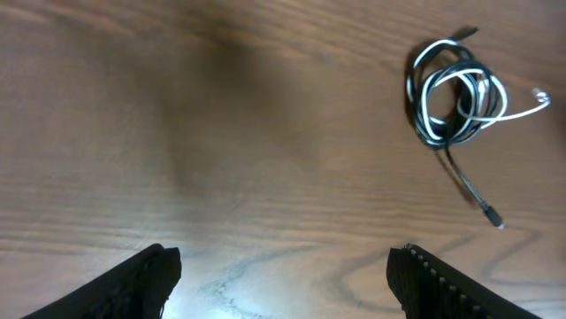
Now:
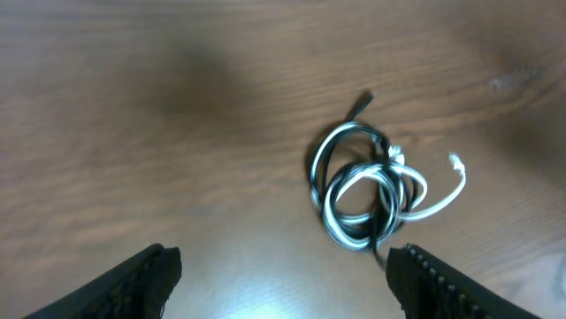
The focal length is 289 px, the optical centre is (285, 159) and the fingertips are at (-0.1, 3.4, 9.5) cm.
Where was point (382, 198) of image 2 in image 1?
[458, 108]
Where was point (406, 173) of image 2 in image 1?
[492, 81]
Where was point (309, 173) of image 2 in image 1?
[411, 66]
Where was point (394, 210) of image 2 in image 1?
[473, 113]
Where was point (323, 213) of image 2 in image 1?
[417, 102]
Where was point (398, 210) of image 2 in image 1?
[477, 114]
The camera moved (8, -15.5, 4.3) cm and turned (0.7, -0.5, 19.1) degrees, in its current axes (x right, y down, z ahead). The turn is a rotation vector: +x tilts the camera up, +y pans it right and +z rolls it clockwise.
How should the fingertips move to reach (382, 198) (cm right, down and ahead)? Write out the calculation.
Match in image 1: (458, 108)
Lens distortion: small
Without the rotation = (458, 108) rotated by (-0.7, 0.5, -19.1) degrees = (435, 57)
Disparity in y = 57 - 198 = -141 px
Pixels from centre = 57 - 159 = -102 px
Depth = (focal length × move down - pixels from centre × move ahead) / disparity = (289 × (-15.5) - (-102) × 4.3) / (-141) = (-4479.5 - (-438.6)) / (-141) = -4040.9 / (-141) = 28.7 cm
Right of the camera = (x - centre x) × depth / focal length = (382 - 285) × 28.7 / 289 = 9.6 cm
Down from the camera = (y - centre y) × depth / focal length = (198 - 159) × 28.7 / 289 = 3.9 cm
From the fingertips = (right, down, depth) - fingertips = (9.6, 3.9, 28.7) - (-0.1, 3.4, 9.5) = (9.7, 0.5, 19.2) cm
Between the fingers? no
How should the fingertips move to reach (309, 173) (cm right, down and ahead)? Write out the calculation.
Match in image 1: (411, 66)
Lens distortion: small
Without the rotation = (411, 66) rotated by (-0.7, 0.5, -19.1) degrees = (377, 33)
Disparity in y = 33 - 173 = -140 px
Pixels from centre = 33 - 159 = -126 px
Depth = (focal length × move down - pixels from centre × move ahead) / disparity = (289 × (-15.5) - (-126) × 4.3) / (-140) = (-4479.5 - (-541.8)) / (-140) = -3937.7 / (-140) = 28.1 cm
Right of the camera = (x - centre x) × depth / focal length = (309 - 285) × 28.1 / 289 = 2.3 cm
Down from the camera = (y - centre y) × depth / focal length = (173 - 159) × 28.1 / 289 = 1.4 cm
From the fingertips = (right, down, depth) - fingertips = (2.3, 1.4, 28.1) - (-0.1, 3.4, 9.5) = (2.4, -2.0, 18.6) cm
Between the fingers? no
